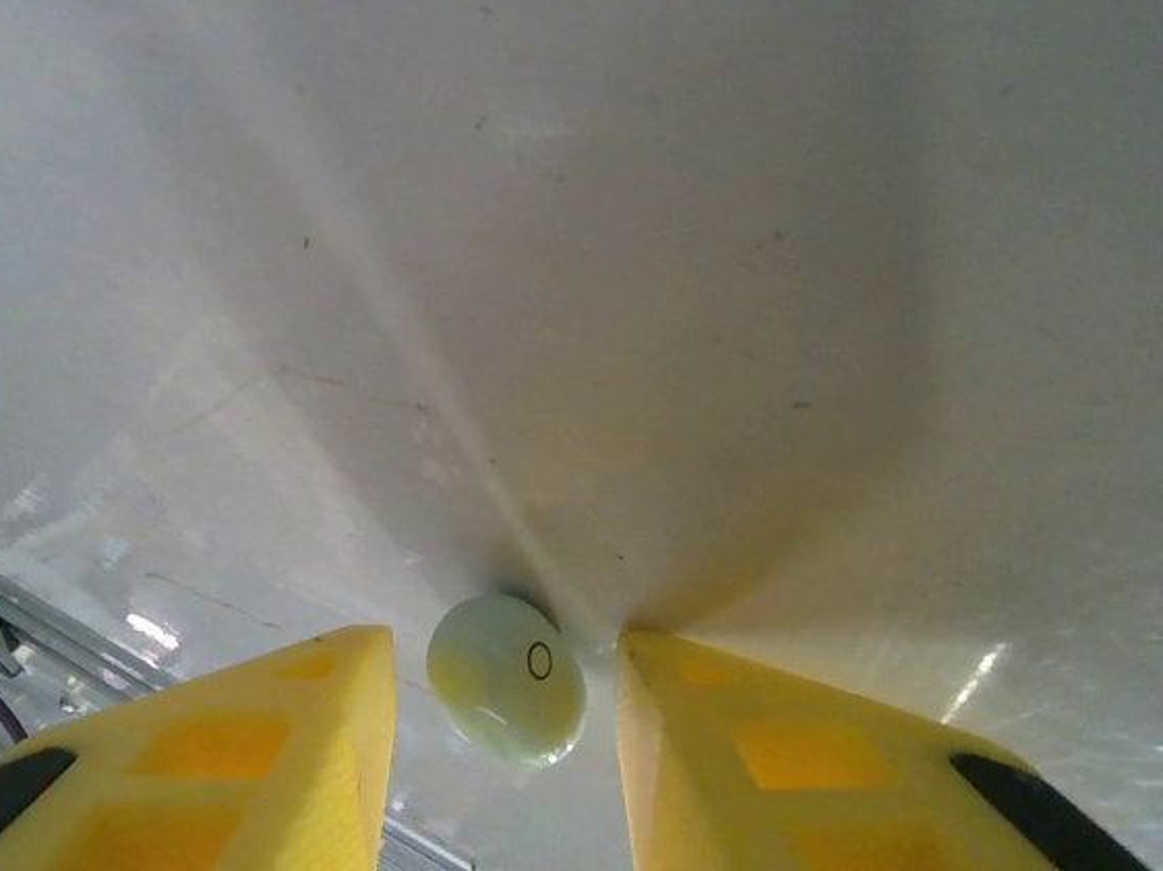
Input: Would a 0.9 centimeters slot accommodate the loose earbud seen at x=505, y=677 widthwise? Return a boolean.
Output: false
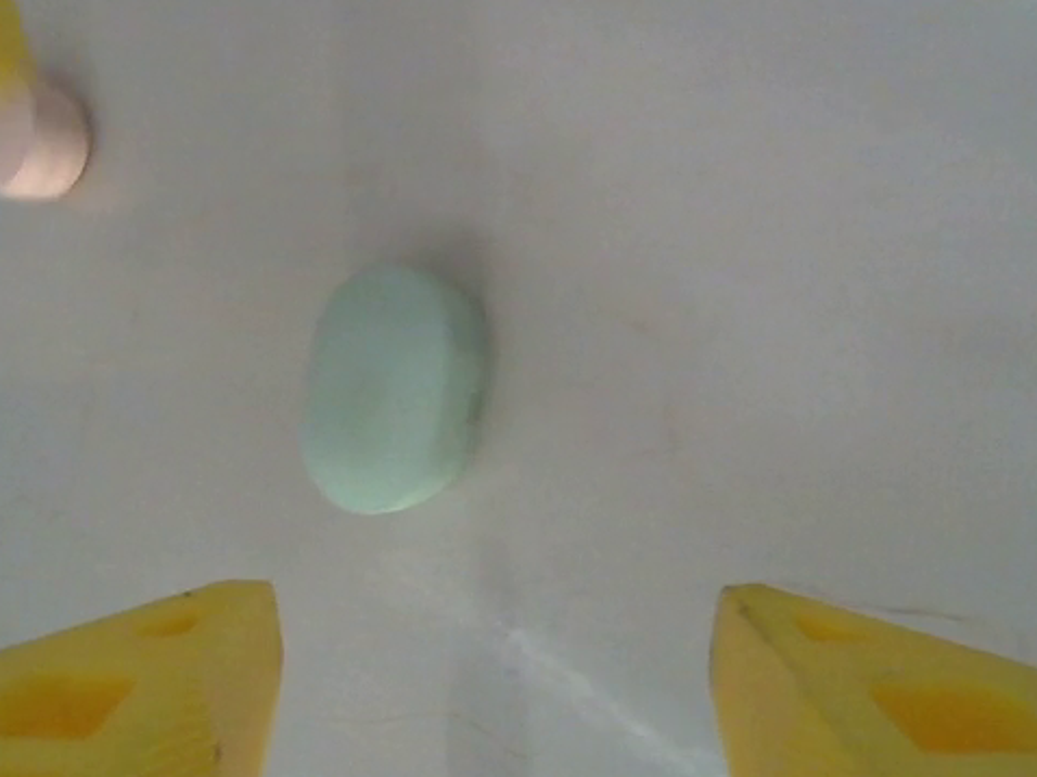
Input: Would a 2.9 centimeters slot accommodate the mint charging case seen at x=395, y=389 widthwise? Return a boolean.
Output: false
